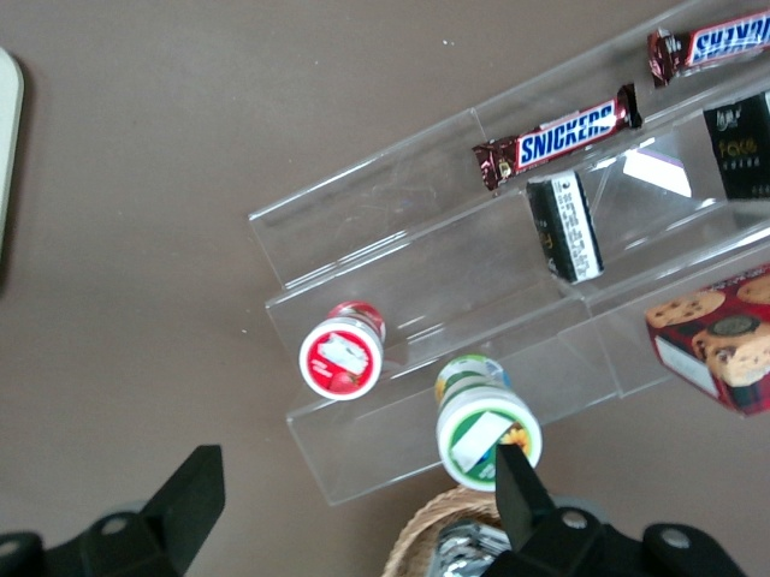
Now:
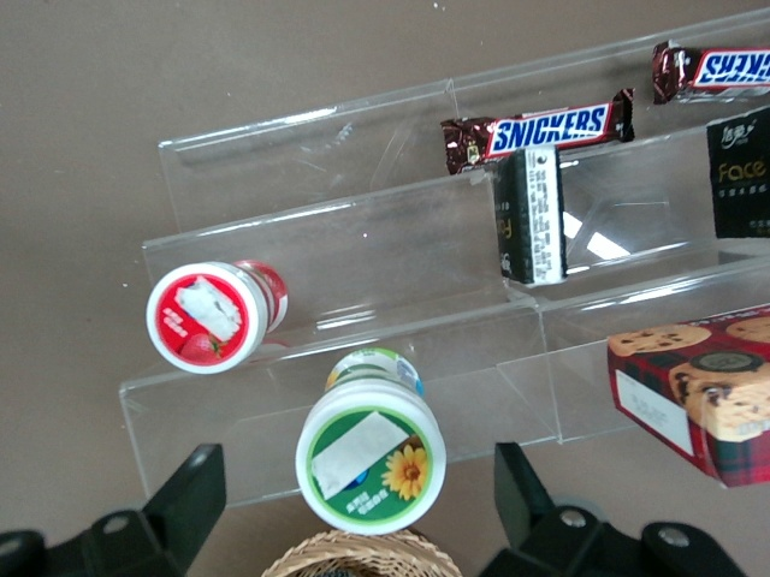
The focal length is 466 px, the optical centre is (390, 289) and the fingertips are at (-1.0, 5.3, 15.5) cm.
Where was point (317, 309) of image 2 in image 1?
[408, 326]
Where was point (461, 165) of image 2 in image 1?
[496, 180]
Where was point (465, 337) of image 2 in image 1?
[531, 332]
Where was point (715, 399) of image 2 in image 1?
[724, 359]
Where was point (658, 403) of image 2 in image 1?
[688, 361]
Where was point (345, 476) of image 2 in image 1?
[475, 456]
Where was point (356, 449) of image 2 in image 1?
[479, 438]
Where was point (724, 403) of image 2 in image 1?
[732, 361]
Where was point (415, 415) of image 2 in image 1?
[513, 408]
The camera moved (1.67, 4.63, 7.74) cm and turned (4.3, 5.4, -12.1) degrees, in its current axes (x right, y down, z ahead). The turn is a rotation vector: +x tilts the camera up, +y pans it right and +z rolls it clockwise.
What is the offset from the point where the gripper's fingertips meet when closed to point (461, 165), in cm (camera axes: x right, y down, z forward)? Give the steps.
In image 1: (496, 180)
Lens distortion: small
With the camera's turn undone = (496, 180) rotated by (-4.3, -5.4, 12.1) degrees = (466, 237)
Disparity in y = 237 - 165 = 72 px
Pixels from centre = 237 - 289 = -52 px
Depth = (focal length * move down - pixels from centre * move ahead) / disparity = (466 * 4.63 - (-52) * 7.74) / 72 = (2157.58 - (-402.48)) / 72 = 2560.06 / 72 = 35.6 cm
Right of the camera = (x - centre x) * depth / focal length = (461 - 390) * 35.6 / 466 = 5.4 cm
Down from the camera = (y - centre y) * depth / focal length = (165 - 289) * 35.6 / 466 = -9.5 cm
Offset = (right, down, depth) - fingertips = (5.4, -9.5, 35.6) - (-1.0, 5.3, 15.5) = (6.4, -14.8, 20.1) cm
If I closed now, would that point be between the fingertips? no
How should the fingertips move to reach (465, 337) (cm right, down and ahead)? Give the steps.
In image 1: (531, 332)
Lens distortion: small
With the camera's turn undone = (531, 332) rotated by (-4.3, -5.4, 12.1) degrees = (470, 390)
Disparity in y = 390 - 337 = 53 px
Pixels from centre = 390 - 289 = 101 px
Depth = (focal length * move down - pixels from centre * move ahead) / disparity = (466 * 4.63 - 101 * 7.74) / 53 = (2157.58 - 781.74) / 53 = 1375.84 / 53 = 26.0 cm
Right of the camera = (x - centre x) * depth / focal length = (465 - 390) * 26.0 / 466 = 4.2 cm
Down from the camera = (y - centre y) * depth / focal length = (337 - 289) * 26.0 / 466 = 2.7 cm
Offset = (right, down, depth) - fingertips = (4.2, 2.7, 26.0) - (-1.0, 5.3, 15.5) = (5.2, -2.6, 10.5) cm
If I closed now, would that point be between the fingertips? no
